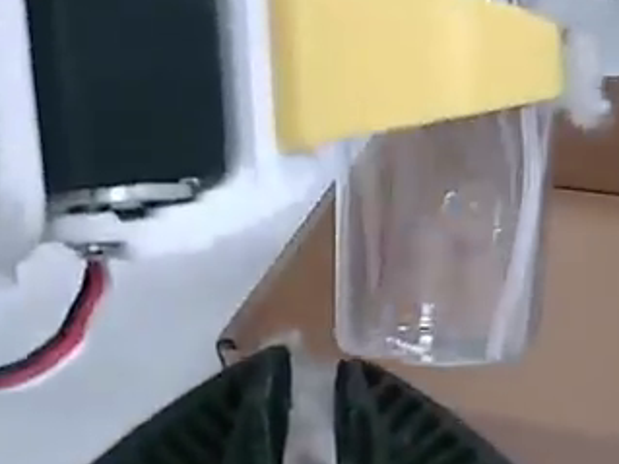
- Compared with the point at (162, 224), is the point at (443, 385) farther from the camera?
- yes
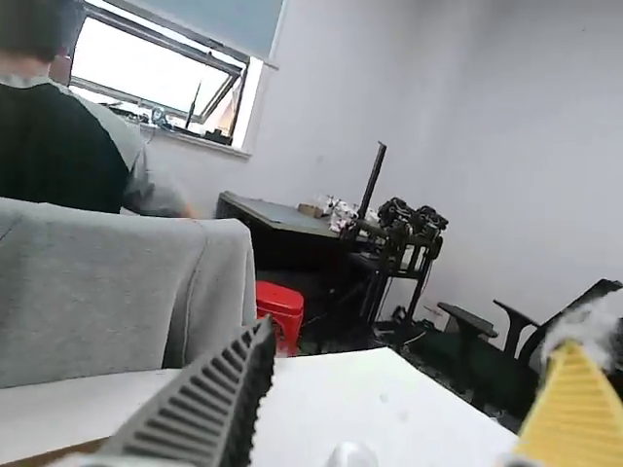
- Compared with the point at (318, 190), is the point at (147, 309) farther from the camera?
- no
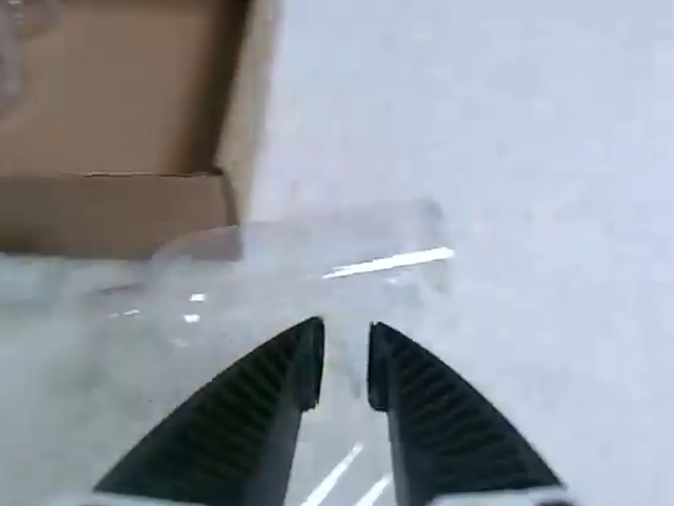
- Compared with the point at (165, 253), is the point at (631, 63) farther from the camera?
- yes
